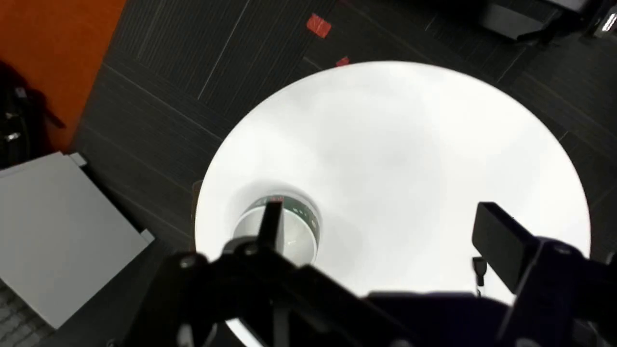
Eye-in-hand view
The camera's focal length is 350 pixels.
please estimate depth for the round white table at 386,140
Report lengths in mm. about 492 millimeters
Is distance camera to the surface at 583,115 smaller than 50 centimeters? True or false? false
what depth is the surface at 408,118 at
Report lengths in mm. about 477 millimeters
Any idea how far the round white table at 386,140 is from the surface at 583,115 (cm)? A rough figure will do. about 90 centimeters
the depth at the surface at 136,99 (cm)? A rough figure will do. about 119 centimeters
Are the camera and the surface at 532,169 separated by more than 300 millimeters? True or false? true
